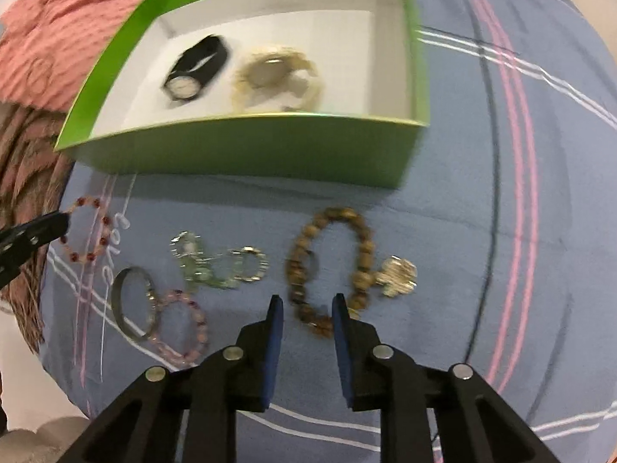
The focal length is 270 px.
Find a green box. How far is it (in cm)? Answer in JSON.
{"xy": [278, 150], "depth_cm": 12.9}
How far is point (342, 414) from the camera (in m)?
0.14
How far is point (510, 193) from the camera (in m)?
0.14
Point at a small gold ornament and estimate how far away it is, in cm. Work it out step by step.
Location: (398, 273)
Edge pixels: (391, 297), (403, 259)
Size in pixels = sqrt((403 - 391)**2 + (297 - 259)**2) = 40 px
Actual size ~ 2.2 cm
Distance from the camera = focal length * actual size / size in pixels = 270 * 2.2 / 40 = 14.8 cm
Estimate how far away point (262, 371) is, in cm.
7.4
